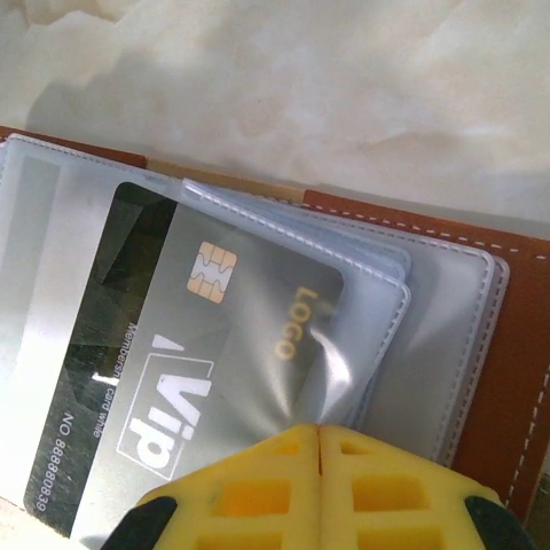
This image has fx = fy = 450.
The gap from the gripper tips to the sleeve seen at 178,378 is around 3.4 centimetres.
